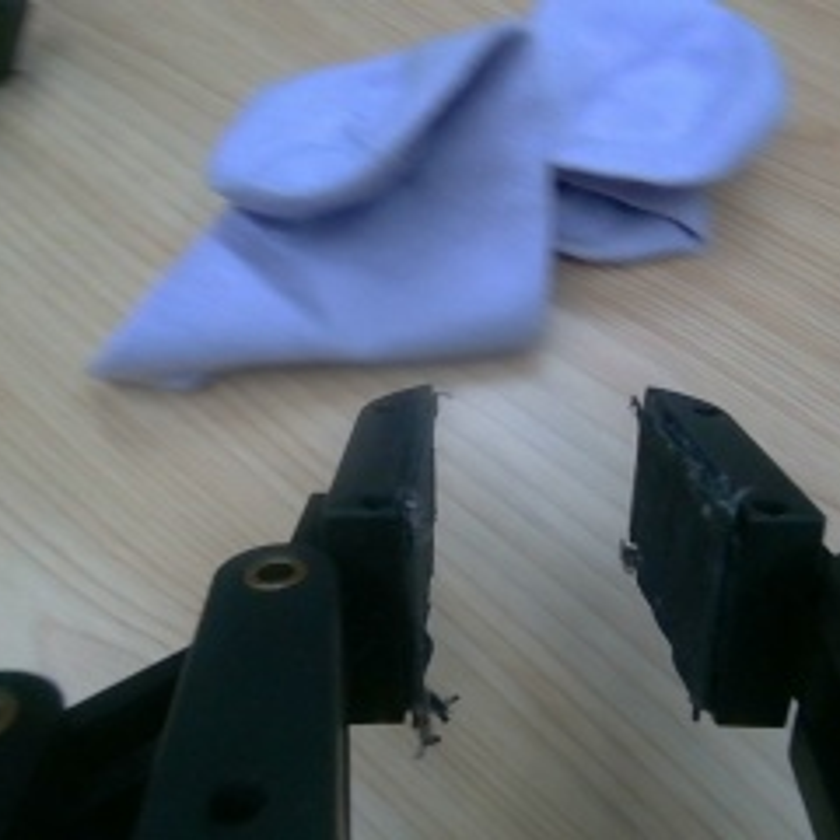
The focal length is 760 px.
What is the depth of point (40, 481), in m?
0.167
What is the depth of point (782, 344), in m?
0.180
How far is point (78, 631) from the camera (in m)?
0.152
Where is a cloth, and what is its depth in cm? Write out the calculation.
Location: (491, 148)
Opposite edges: (151, 290), (781, 98)
Size in pixels = sqrt((781 - 151)**2 + (290 - 98)**2) = 659 px
Real size ~ 15.7 cm
Depth = focal length * real size / size in pixels = 760 * 15.7 / 659 = 18.1 cm
